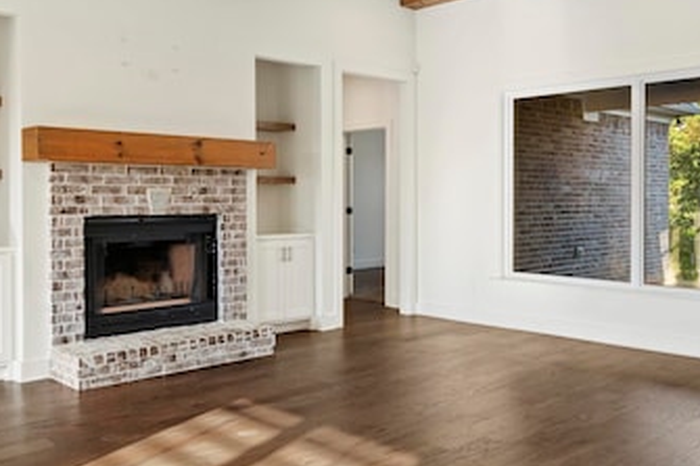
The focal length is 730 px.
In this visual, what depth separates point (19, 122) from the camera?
5.25 m

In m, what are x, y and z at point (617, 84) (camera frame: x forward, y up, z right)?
(6.04, 1.27, 2.30)

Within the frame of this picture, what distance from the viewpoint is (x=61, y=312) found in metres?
5.40

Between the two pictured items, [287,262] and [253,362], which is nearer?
[253,362]

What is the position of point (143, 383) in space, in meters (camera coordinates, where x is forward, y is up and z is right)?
(5.16, -1.02, -1.39)

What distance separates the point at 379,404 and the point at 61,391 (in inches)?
82.8

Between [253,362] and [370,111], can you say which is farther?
[370,111]

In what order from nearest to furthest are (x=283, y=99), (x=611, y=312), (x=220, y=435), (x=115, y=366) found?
(x=220, y=435), (x=115, y=366), (x=611, y=312), (x=283, y=99)

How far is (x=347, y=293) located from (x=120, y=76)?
4.53m

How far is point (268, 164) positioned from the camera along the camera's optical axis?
20.6 feet

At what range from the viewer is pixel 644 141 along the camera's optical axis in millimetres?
5885

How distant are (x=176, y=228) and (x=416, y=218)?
2.75 meters

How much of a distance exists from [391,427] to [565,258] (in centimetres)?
321

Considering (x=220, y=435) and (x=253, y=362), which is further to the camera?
(x=253, y=362)

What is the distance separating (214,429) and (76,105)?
8.95 ft

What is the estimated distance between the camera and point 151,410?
4484 mm

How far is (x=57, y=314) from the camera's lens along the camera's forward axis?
538 cm

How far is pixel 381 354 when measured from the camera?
5.85 metres

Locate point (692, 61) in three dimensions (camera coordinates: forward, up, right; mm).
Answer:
(5456, 1342, 2684)

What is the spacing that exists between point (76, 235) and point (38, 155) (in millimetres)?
637

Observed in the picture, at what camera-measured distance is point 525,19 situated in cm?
665

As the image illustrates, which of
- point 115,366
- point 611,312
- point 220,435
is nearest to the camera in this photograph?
point 220,435

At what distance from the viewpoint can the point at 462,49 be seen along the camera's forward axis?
7228mm
